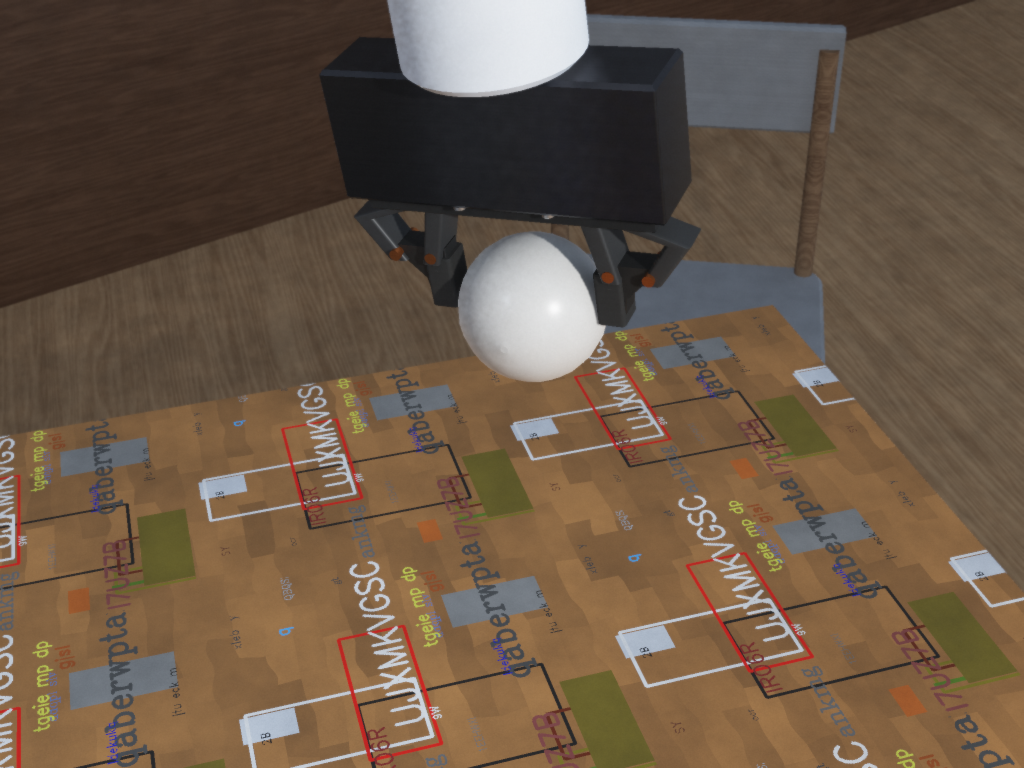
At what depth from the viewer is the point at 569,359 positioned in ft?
1.677

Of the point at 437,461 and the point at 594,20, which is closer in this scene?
the point at 437,461

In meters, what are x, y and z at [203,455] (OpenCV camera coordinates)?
(-0.220, 0.051, 0.992)

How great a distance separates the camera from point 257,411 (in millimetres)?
1036

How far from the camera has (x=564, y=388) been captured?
3.462ft

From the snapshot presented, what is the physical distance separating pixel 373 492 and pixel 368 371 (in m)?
1.834

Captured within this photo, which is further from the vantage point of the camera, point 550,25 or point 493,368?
point 493,368

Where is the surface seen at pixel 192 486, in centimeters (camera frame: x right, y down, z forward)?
(-22.1, 7.1, 96.3)

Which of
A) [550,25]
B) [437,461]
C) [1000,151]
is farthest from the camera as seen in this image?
[1000,151]

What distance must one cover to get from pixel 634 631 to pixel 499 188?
0.428m

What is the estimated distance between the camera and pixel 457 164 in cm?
48.1

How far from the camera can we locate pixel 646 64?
448 millimetres

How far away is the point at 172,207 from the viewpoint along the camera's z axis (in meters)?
3.131

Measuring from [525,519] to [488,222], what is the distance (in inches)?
94.94

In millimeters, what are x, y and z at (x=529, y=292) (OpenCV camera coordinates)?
(6, -33, 498)

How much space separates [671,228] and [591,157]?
42 millimetres

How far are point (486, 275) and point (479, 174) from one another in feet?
0.139

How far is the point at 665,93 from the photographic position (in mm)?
444

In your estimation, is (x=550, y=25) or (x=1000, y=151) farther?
(x=1000, y=151)

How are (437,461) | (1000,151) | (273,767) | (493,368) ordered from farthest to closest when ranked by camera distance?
(1000,151)
(437,461)
(273,767)
(493,368)

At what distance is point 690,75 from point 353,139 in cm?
159.0

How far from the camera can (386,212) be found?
0.517 m

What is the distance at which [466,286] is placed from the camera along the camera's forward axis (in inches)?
20.26
